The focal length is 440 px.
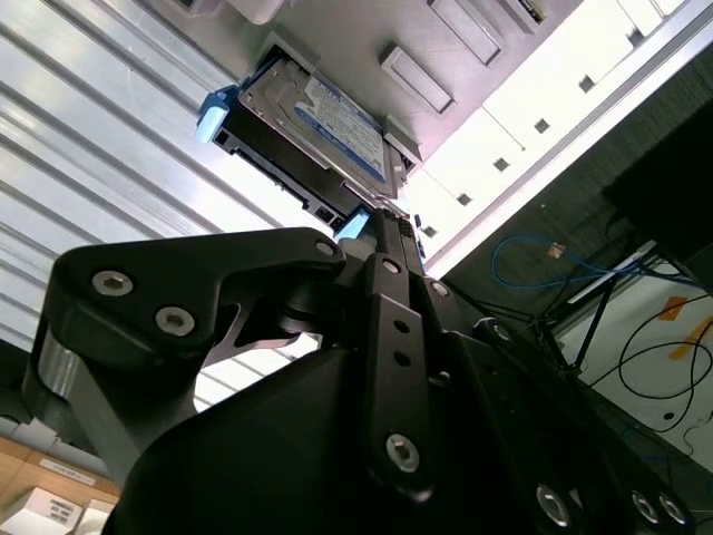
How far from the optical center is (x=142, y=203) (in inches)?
14.53

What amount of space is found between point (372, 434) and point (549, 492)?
2.9cm

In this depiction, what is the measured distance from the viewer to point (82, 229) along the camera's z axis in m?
0.38

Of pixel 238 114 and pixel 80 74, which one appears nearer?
pixel 238 114

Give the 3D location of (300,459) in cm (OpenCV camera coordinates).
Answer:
(-0.8, 2.8, 6.4)

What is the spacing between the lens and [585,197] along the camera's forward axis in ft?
4.02

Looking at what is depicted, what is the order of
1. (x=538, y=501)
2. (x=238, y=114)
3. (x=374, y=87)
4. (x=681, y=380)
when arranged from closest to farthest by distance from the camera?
(x=538, y=501) → (x=238, y=114) → (x=374, y=87) → (x=681, y=380)

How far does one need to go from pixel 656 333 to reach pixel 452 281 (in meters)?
0.64

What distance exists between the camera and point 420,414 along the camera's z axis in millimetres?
74

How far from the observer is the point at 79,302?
68 millimetres

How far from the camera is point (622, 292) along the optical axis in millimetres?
1251

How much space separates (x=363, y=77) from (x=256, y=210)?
139 millimetres

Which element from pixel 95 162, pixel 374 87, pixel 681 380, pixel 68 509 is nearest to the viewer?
pixel 374 87

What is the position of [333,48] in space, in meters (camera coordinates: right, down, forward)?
(-0.015, -0.147, 0.297)

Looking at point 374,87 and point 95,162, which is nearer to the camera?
point 374,87

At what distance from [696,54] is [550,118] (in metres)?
0.10

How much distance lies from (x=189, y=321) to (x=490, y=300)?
1.43 meters

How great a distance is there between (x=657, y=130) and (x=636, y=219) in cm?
24.7

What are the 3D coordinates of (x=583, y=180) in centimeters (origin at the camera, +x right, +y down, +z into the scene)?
(62.3, -23.3, 119.9)

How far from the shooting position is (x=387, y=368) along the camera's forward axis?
0.08 metres

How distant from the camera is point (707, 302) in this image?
1269mm

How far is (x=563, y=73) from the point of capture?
310 mm

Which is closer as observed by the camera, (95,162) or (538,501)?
(538,501)
